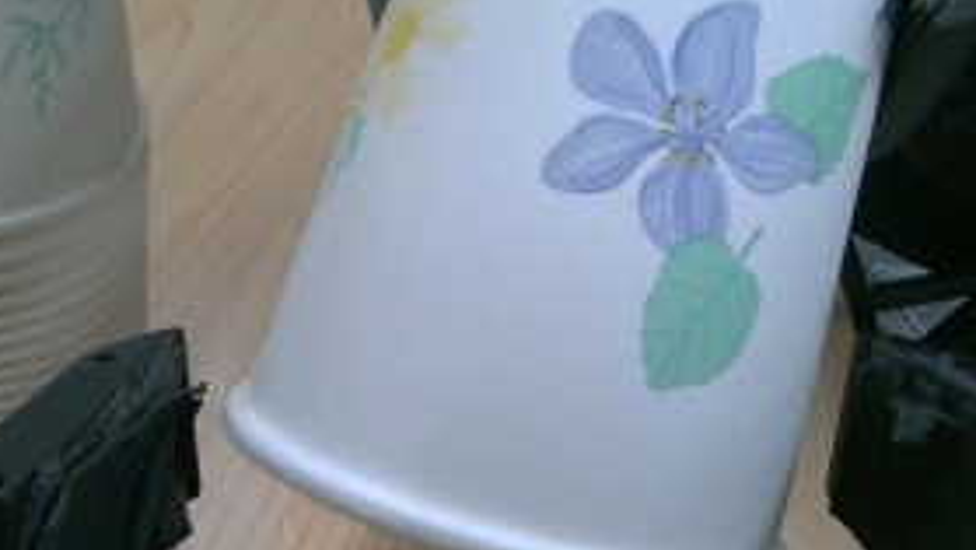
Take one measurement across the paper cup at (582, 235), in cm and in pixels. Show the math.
True span ≈ 5.3 cm
Edges: (325, 188), (835, 282)
Span in pixels = √((835 - 325)² + (282 - 188)²) = 519 px
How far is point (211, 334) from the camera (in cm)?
25.1
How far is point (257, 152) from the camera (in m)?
0.32
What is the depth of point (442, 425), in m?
0.07
